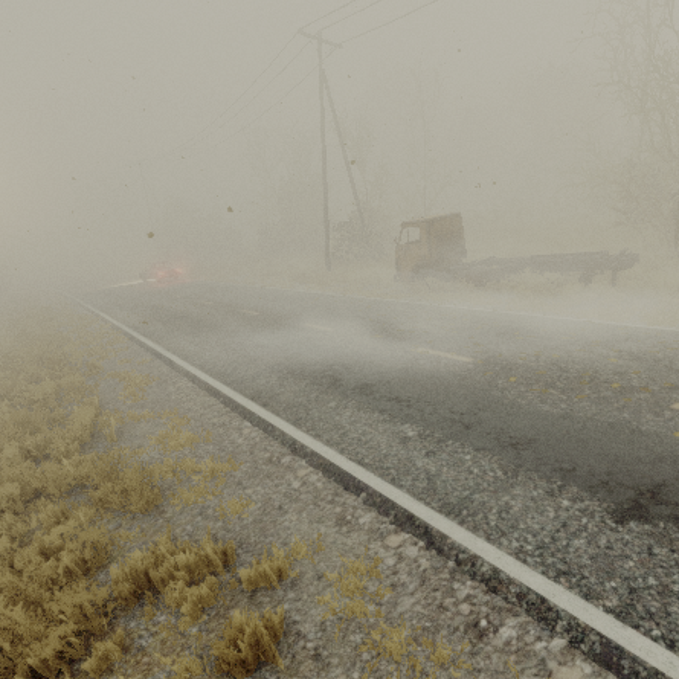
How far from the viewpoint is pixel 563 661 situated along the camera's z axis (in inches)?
131

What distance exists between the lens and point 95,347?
1768 centimetres

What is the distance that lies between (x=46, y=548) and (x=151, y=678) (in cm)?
254

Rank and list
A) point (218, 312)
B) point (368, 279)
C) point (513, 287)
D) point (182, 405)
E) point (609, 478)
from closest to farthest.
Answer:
point (609, 478) < point (182, 405) < point (513, 287) < point (218, 312) < point (368, 279)

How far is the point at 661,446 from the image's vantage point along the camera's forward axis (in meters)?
5.29

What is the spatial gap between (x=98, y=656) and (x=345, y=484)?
9.90 ft

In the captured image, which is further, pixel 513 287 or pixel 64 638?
pixel 513 287

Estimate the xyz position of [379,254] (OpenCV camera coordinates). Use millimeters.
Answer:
(2342, -4868, 28414)

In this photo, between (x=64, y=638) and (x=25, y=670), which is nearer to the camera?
(x=25, y=670)

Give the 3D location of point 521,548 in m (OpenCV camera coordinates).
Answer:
(1.66, 1.91, 4.29)

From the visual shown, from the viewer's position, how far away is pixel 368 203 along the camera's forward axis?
31168 mm

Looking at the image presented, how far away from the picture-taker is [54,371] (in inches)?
540

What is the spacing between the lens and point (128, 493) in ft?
20.5

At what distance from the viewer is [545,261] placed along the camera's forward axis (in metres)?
15.6

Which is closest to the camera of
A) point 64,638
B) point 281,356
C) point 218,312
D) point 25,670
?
point 25,670

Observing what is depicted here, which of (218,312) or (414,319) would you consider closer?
(414,319)

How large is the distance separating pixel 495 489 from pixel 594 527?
1.07m

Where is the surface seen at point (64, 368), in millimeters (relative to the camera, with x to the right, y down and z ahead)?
(-7482, 830, 13643)

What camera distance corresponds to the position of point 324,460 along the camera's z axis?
6618 mm

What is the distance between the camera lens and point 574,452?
5.51 m

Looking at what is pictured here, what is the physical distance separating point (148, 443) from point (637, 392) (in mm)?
7776
